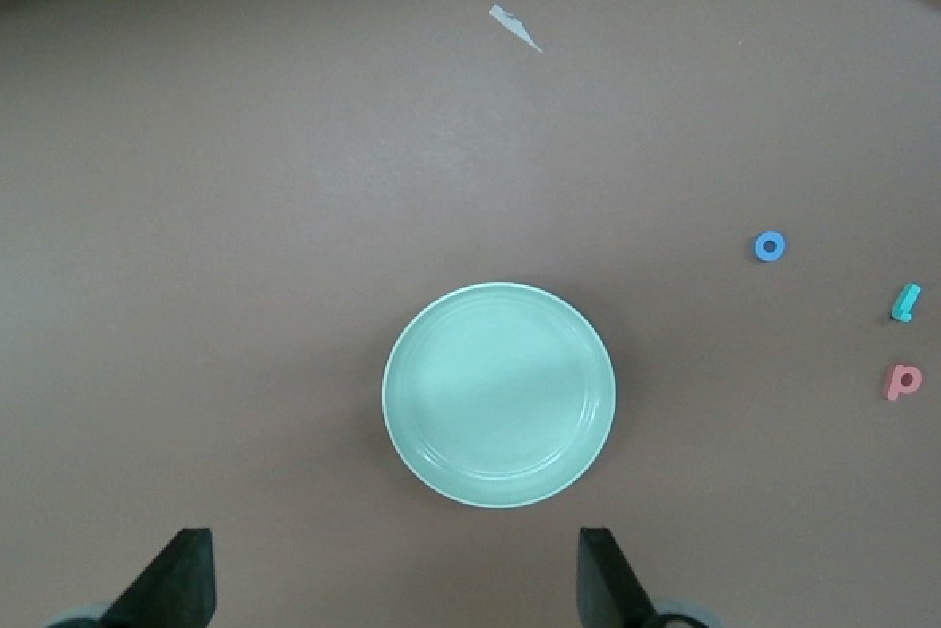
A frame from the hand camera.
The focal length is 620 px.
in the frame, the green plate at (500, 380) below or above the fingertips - above
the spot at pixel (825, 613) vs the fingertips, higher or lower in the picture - lower
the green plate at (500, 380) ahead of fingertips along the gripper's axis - 15 in
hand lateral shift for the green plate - 3 in right
